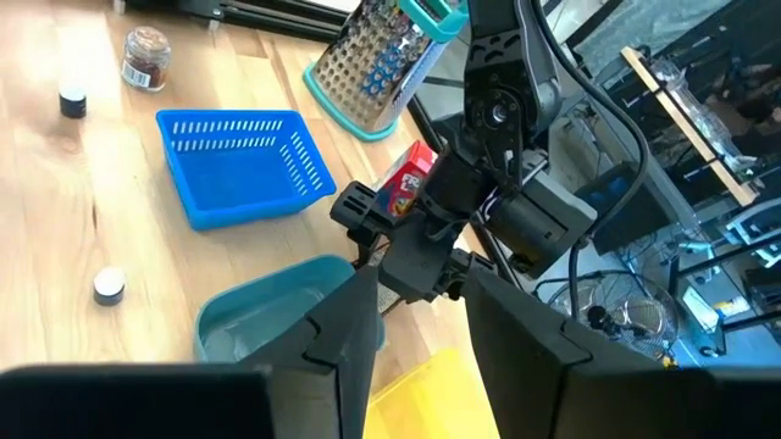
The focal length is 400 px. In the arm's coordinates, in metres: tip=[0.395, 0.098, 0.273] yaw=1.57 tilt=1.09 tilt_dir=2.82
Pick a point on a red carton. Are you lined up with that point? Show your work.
Red carton: pixel (399, 182)
Spot straight below the gripper: (211, 427)
Offset right in the image ≈ 0.125 m
Offset up in the image ≈ 0.248 m
Image right, in the arm's axes = (cos(yaw), sin(yaw)) = (cos(1.57), sin(1.57)) = (0.001, 1.000)
Image up, in the arm's axes = (-sin(yaw), cos(yaw)) = (-1.000, 0.001)
Move = offset right * image right + offset up * image up = 0.125 * (0.001, 1.000) + 0.248 * (-1.000, 0.001) = (-0.248, 0.125) m
Goal = tip + move = (0.395, 0.098) + (-0.248, 0.125) = (0.147, 0.223) m
Length of the move = sqrt((-0.248)^2 + 0.125^2) = 0.278 m
Lined up (within 0.02 m)? 0.278 >= 0.02, so no
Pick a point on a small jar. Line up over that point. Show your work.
Small jar: pixel (148, 48)
Spot straight below the gripper: (211, 427)
Offset right in the image ≈ -0.154 m
Offset up in the image ≈ 0.315 m
Image right, in the arm's axes = (cos(yaw), sin(yaw)) = (cos(1.57), sin(1.57)) = (0.001, 1.000)
Image up, in the arm's axes = (-sin(yaw), cos(yaw)) = (-1.000, 0.001)
Move = offset right * image right + offset up * image up = -0.154 * (0.001, 1.000) + 0.315 * (-1.000, 0.001) = (-0.315, -0.154) m
Goal = tip + move = (0.395, 0.098) + (-0.315, -0.154) = (0.080, -0.056) m
Length of the move = sqrt((-0.315)^2 + (-0.154)^2) = 0.351 m
Lined up already (within 0.02 m)? 0.351 >= 0.02, so no
